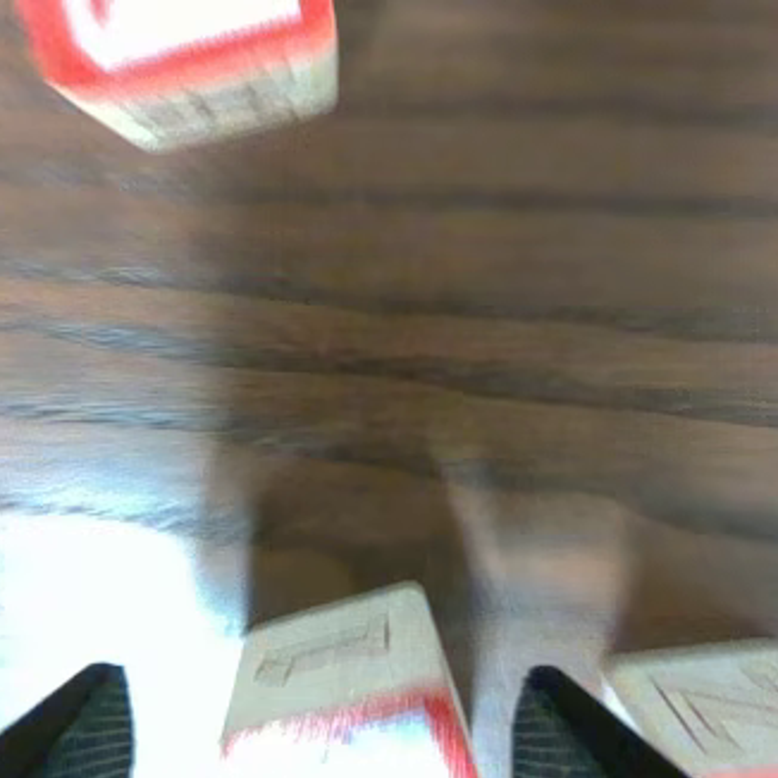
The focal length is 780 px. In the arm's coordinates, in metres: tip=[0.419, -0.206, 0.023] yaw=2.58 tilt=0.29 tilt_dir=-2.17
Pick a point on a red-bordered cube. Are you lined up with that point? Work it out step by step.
Red-bordered cube: pixel (347, 717)
Going straight down, the gripper lands at: (308, 704)
Offset right in the picture ≈ 0.004 m
Offset up in the picture ≈ 0.000 m
Picture right, in the arm's axes = (cos(yaw), sin(yaw)) = (cos(2.58), sin(2.58)) = (-0.846, 0.533)
Picture up, in the arm's axes = (-sin(yaw), cos(yaw)) = (-0.533, -0.846)
Move = offset right * picture right + offset up * picture up = 0.004 * (-0.846, 0.533) + 0.000 * (-0.533, -0.846) = (-0.003, 0.002) m
Goal = tip + move = (0.419, -0.206) + (-0.003, 0.002) = (0.416, -0.204) m
Distance to move = sqrt((-0.003)^2 + 0.002^2) = 0.004 m
Lined up (within 0.02 m)? 0.004 < 0.02, so yes
